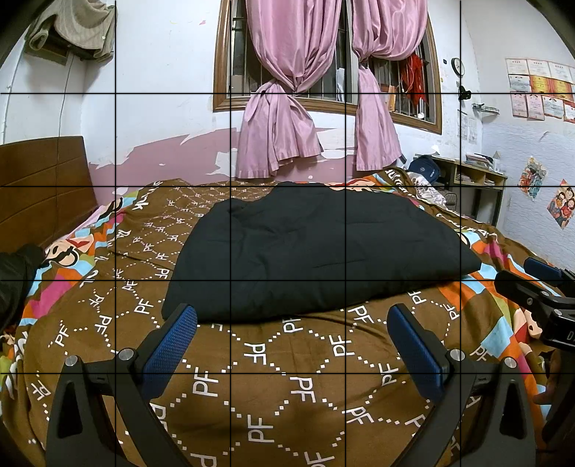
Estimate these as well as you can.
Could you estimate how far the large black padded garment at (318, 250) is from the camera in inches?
Estimated at 11.1in.
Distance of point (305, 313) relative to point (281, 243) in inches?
I get 3.9in.
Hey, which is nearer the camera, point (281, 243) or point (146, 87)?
Point (281, 243) sits closer.
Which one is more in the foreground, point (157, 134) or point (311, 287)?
Point (311, 287) is closer to the camera.
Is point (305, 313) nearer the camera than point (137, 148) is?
Yep
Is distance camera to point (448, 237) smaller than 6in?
Nope
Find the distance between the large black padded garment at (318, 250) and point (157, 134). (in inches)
They're about 49.1in apart.
